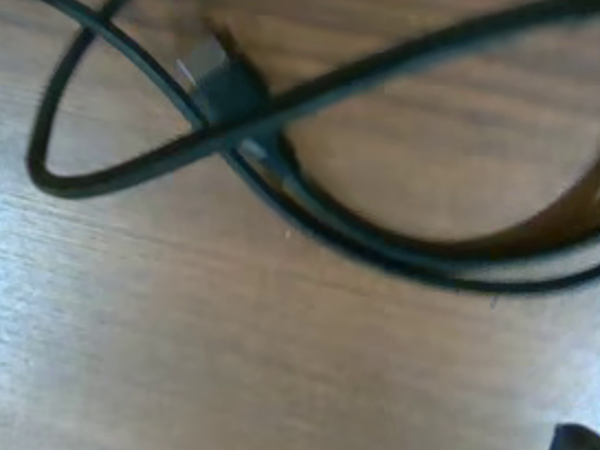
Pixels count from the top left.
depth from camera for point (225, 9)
22.8cm
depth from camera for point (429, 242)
24.2cm
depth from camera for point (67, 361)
30.0cm
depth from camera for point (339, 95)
22.9cm
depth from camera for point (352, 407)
27.4cm
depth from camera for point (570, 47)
20.9cm
